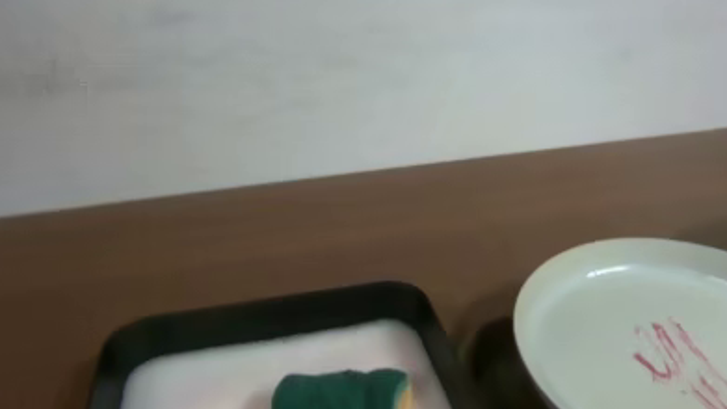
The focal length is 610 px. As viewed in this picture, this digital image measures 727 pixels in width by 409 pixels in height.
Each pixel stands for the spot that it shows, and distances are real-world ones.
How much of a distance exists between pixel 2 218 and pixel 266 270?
0.958ft

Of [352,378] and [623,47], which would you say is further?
[623,47]

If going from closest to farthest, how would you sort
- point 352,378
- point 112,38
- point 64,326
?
point 352,378 → point 64,326 → point 112,38

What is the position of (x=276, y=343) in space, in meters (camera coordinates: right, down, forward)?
(-0.055, 0.087, 0.371)

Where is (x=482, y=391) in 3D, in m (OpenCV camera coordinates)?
(0.067, 0.106, 0.336)

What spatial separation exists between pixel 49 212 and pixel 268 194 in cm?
21.2

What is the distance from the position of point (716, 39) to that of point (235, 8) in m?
0.507

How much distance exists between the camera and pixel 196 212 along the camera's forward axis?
56.5 centimetres

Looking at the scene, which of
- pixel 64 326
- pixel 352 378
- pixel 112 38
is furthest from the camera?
pixel 112 38

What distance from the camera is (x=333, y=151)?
635mm

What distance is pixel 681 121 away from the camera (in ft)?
2.280

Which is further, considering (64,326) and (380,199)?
(380,199)

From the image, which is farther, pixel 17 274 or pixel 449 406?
pixel 17 274

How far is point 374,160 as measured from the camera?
0.647 meters

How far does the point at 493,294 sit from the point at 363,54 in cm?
28.9

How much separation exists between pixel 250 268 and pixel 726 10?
56.4cm

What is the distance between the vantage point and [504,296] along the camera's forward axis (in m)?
0.420

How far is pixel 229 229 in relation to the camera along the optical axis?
0.531 metres

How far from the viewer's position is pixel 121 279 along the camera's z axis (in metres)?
0.464

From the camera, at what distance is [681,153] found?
25.39 inches

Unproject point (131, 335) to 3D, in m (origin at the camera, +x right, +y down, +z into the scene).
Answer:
(-0.138, 0.078, 0.353)

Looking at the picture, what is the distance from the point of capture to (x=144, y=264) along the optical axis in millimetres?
483

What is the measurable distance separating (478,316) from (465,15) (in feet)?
1.081
